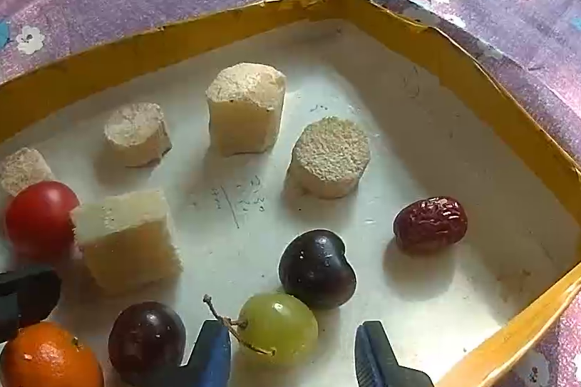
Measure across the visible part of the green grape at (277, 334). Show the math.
Actual span: about 2.3 cm
Endpoints: (277, 293), (277, 363)
Span in the image = 363 - 293 = 70 px
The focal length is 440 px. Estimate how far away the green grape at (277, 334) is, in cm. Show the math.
Depth = focal length * actual span / span in the image = 440 * 2.3 / 70 = 14.5 cm
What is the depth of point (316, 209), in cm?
17.9
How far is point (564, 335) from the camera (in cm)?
15.5
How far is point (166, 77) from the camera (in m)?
0.20
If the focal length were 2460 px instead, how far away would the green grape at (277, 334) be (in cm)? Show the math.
Depth = focal length * actual span / span in the image = 2460 * 2.3 / 70 = 80.8 cm
